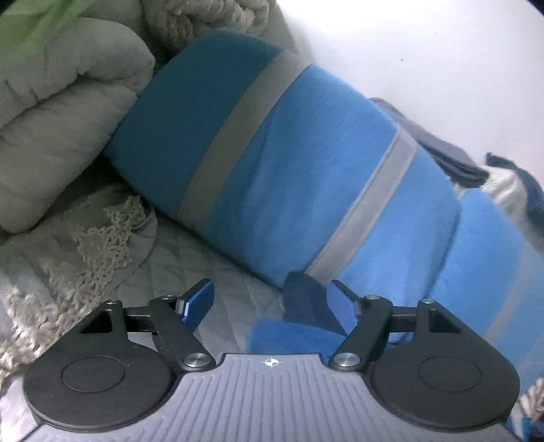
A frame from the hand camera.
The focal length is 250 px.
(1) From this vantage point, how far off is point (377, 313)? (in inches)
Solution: Close to 3.4in.
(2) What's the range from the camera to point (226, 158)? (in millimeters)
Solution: Close to 311mm.
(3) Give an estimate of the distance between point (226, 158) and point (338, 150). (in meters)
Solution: My estimate is 0.147m.
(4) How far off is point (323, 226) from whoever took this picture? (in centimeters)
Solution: Maybe 32.0cm.
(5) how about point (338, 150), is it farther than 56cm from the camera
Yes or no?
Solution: No
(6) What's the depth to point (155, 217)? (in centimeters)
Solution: I'd estimate 33.0cm.
